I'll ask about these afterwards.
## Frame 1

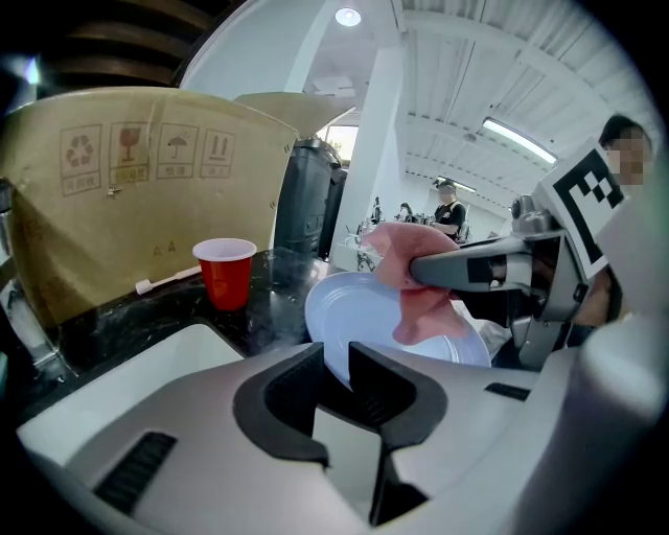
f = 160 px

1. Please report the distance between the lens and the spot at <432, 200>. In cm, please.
About 427.0 cm from the camera.
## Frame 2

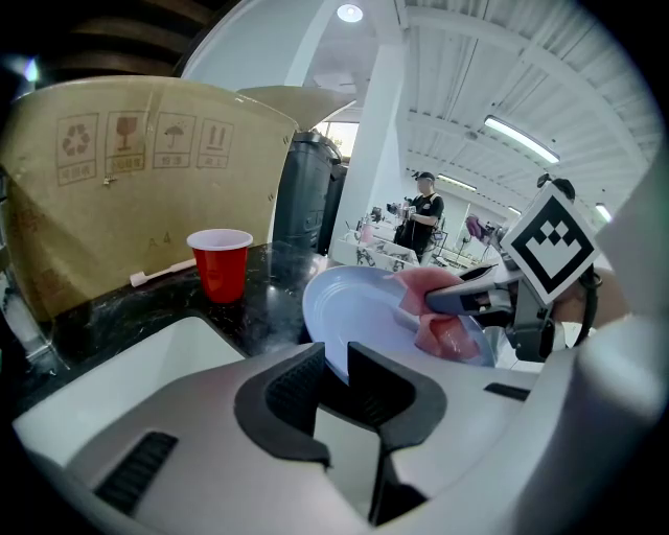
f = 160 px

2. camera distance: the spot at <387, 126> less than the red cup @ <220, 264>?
no
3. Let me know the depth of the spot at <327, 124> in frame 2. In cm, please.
Estimated at 334.6 cm.
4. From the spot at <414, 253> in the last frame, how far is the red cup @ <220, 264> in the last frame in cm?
Estimated: 108.3 cm.
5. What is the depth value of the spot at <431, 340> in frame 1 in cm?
20.4 cm.
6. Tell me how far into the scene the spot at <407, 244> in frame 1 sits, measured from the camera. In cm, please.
It's 15.1 cm away.
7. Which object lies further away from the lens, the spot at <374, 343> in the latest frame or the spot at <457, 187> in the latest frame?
The spot at <457, 187> in the latest frame lies farther out.
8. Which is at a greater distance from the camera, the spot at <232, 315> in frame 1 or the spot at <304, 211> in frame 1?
The spot at <304, 211> in frame 1, it's more distant.
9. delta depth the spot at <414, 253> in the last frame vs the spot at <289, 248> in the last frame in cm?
61.5 cm more distance.
